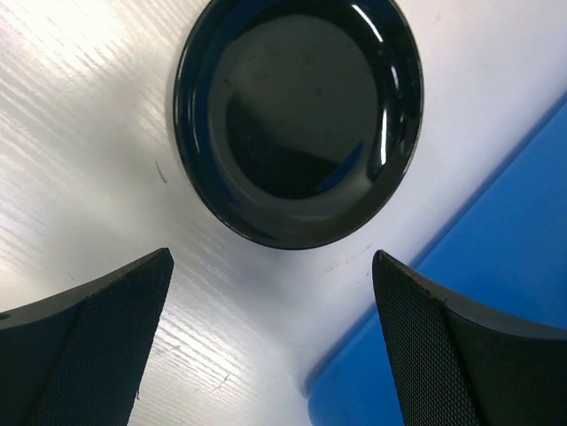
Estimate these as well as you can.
Input: Is the black plate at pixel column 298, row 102 left or right of the gripper, and by how much (centimeters)?
Output: right: 1.3 centimetres
Input: Determine if the end effector, advanced 10 centimetres along its pointing direction, would still be short of the black plate.
Options: No | Yes
Output: No
